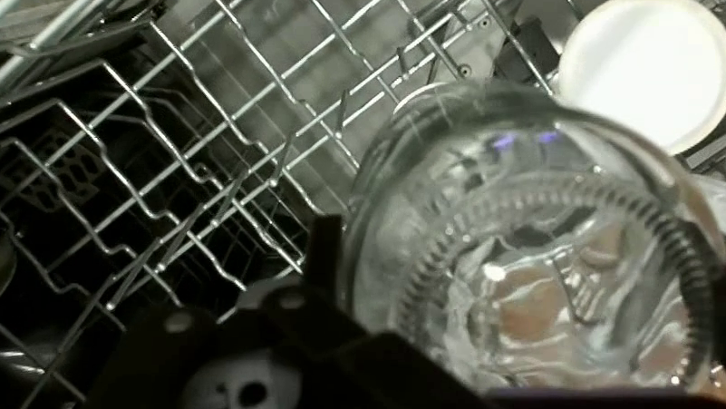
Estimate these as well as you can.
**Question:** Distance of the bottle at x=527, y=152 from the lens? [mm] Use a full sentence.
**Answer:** The bottle at x=527, y=152 has a depth from the camera of 156 millimetres.

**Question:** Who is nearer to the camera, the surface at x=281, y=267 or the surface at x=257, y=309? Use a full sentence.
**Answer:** Between the surface at x=281, y=267 and the surface at x=257, y=309, the one that comes first in depth is the surface at x=257, y=309.

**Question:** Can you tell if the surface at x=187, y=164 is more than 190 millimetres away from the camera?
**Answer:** Yes.

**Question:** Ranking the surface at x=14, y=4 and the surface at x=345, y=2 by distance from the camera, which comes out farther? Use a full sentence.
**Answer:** When the surface at x=14, y=4 and the surface at x=345, y=2 are compared by camera distance, the farther is the surface at x=345, y=2.

